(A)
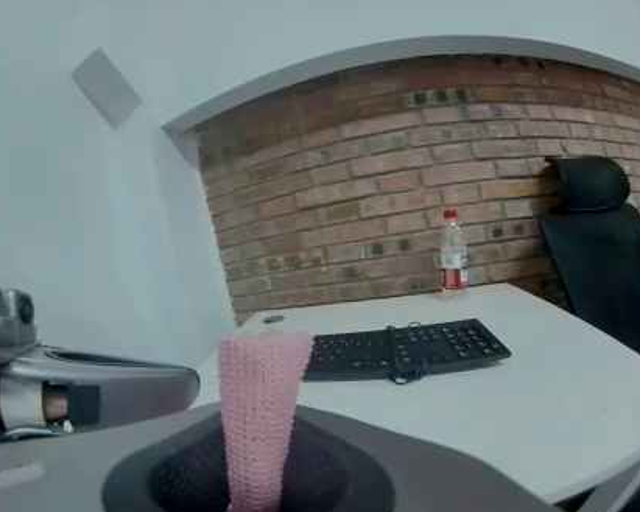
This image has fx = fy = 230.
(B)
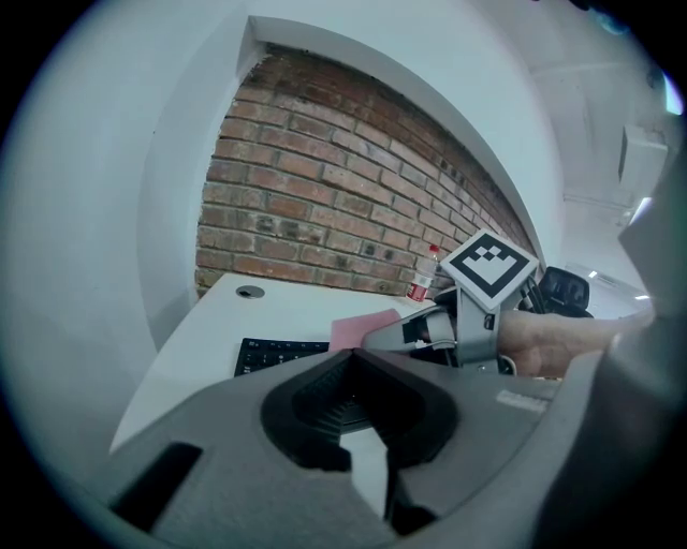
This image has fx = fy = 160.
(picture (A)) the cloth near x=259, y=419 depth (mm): 62
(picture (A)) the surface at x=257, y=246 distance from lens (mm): 758
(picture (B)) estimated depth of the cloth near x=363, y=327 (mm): 202
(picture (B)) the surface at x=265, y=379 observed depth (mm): 66
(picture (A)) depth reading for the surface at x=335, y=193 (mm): 714
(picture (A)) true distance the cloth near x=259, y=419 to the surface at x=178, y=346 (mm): 652
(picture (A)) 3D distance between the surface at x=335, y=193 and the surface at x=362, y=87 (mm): 341
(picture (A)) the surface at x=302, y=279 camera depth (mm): 748
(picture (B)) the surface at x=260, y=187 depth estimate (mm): 366
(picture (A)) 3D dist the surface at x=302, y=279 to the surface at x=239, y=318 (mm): 284
